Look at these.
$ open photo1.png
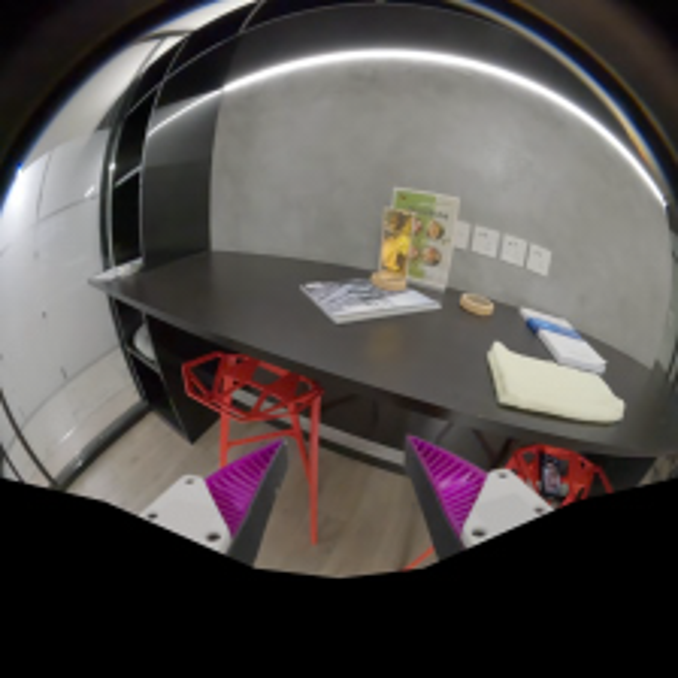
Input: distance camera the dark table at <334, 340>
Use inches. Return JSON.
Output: {"answer_in": 18.9}
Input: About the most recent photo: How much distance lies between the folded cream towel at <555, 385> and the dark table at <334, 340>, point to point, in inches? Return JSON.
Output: {"answer_in": 17.6}
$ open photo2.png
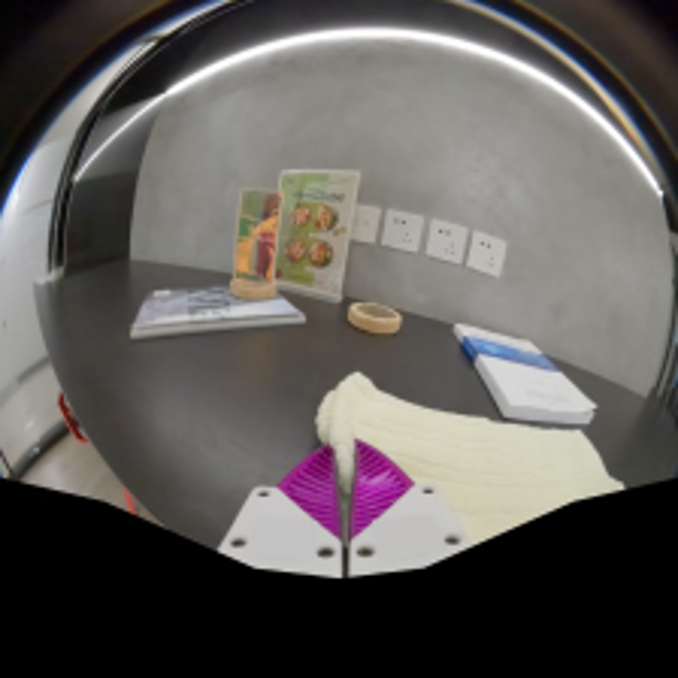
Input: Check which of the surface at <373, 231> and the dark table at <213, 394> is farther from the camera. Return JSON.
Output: {"answer": "surface at <373, 231>"}
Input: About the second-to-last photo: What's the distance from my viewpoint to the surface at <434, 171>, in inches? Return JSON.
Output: {"answer_in": 27.0}
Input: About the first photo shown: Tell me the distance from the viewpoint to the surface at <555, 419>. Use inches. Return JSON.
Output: {"answer_in": 12.1}
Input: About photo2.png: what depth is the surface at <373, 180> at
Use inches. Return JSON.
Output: {"answer_in": 21.4}
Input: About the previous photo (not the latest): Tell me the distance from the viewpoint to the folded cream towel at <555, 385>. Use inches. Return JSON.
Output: {"answer_in": 14.7}
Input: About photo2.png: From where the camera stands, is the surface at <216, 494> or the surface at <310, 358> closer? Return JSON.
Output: {"answer": "surface at <216, 494>"}
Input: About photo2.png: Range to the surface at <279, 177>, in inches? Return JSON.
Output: {"answer_in": 23.9}
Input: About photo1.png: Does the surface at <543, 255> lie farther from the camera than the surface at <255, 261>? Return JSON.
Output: {"answer": false}
